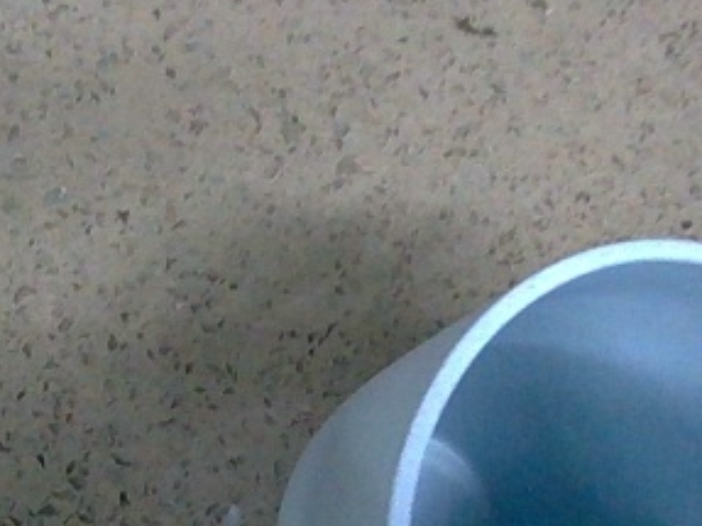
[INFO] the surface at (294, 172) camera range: 222 millimetres
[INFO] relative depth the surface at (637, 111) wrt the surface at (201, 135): 42 millimetres
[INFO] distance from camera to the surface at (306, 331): 212 millimetres
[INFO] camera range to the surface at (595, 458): 176 millimetres
